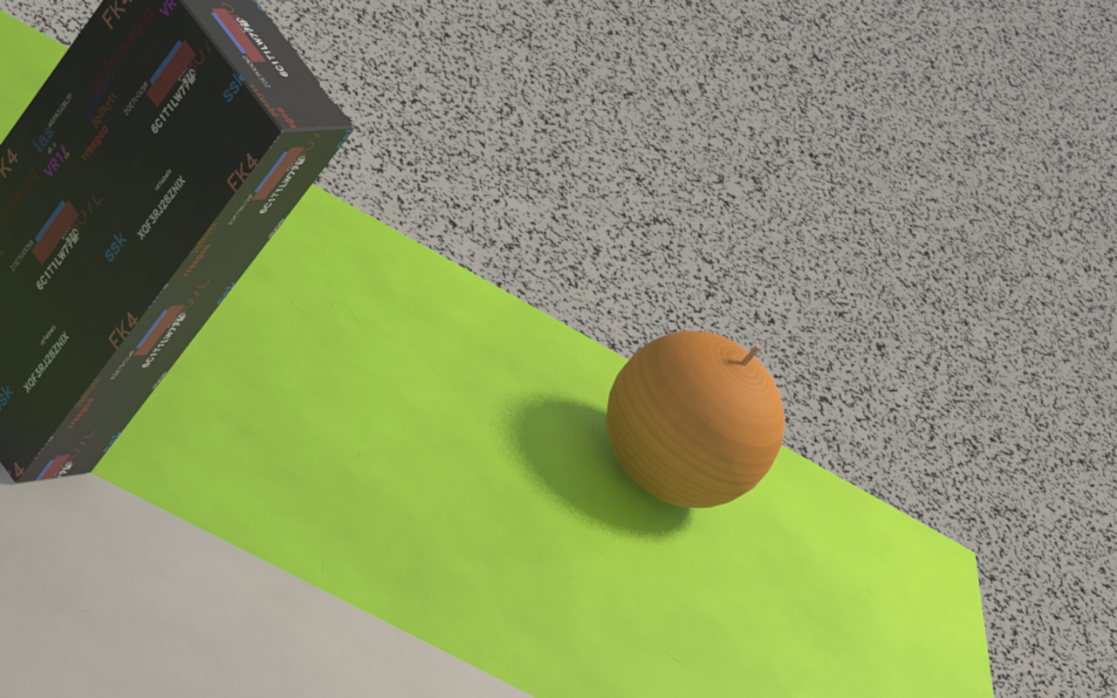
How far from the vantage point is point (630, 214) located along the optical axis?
3.403 m

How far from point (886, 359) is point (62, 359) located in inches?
85.06

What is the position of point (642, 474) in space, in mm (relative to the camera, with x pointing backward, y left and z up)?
(-1620, -34, -50)

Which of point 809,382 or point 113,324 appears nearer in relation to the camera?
point 113,324

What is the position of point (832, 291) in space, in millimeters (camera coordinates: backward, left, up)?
(-3522, -240, 50)

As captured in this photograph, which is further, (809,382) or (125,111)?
(809,382)

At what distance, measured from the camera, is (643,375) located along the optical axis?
5.300 feet

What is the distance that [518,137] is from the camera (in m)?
3.382

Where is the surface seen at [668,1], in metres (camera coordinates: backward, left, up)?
(-3.745, -0.102, 0.323)

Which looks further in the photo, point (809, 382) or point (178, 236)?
point (809, 382)

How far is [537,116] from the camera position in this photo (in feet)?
11.250

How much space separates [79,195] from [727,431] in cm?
34.1

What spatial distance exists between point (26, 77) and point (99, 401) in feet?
0.803

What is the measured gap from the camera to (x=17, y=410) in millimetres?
1392

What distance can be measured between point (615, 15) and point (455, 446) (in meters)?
2.104

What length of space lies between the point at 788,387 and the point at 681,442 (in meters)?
1.752

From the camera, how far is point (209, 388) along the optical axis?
1510 millimetres

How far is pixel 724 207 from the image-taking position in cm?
351.5

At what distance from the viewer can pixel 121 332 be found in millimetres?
1360

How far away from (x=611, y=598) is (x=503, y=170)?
177.3 centimetres

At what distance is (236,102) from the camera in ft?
4.338
